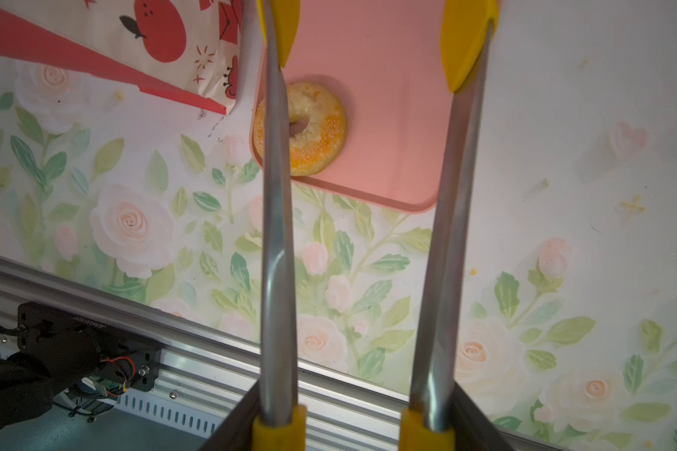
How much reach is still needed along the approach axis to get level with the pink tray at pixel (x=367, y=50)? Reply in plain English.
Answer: I'd say 24.4 cm.
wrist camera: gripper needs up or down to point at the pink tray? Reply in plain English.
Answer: Move the hand up.
